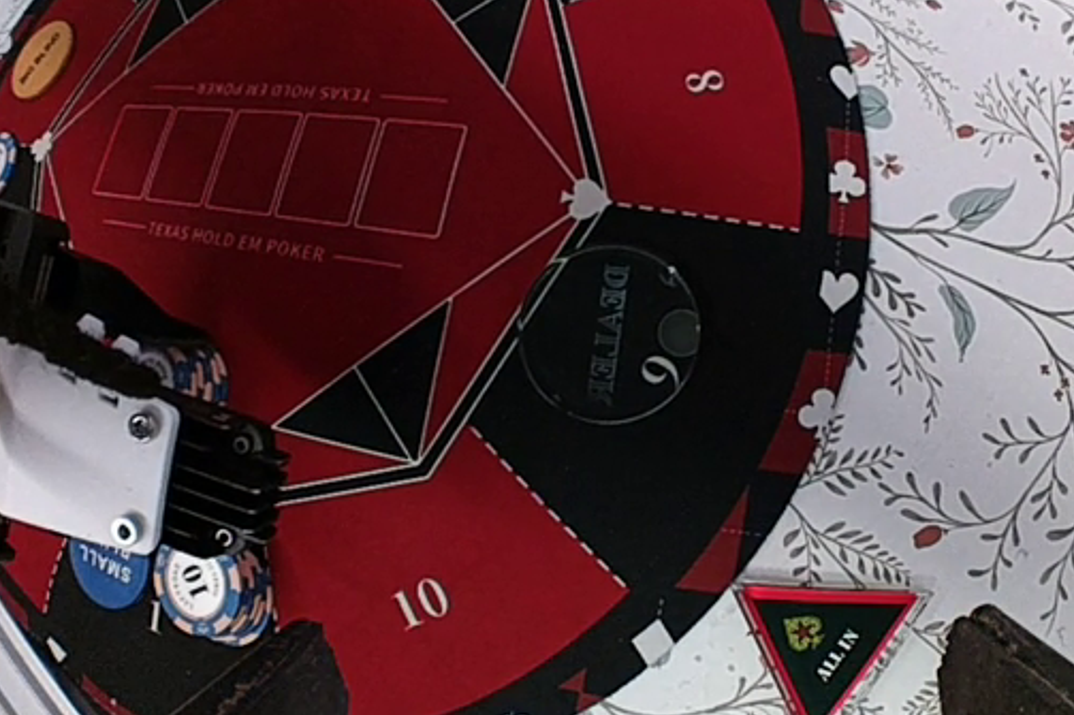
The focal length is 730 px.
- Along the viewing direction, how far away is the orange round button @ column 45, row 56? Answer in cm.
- 29.3 centimeters.
